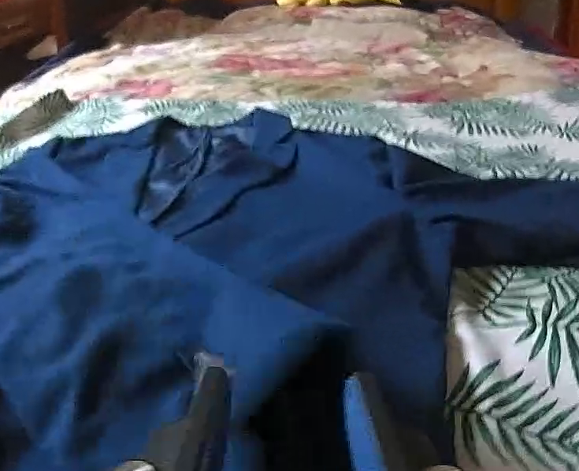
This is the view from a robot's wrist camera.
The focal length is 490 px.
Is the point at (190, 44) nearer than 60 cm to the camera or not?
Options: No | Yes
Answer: No
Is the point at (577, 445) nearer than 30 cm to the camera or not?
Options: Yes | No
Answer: Yes
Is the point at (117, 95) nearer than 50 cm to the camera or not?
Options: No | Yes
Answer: No
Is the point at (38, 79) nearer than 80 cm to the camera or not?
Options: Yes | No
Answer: No
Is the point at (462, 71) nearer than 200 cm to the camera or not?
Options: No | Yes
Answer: Yes
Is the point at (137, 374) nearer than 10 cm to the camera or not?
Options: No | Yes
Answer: No
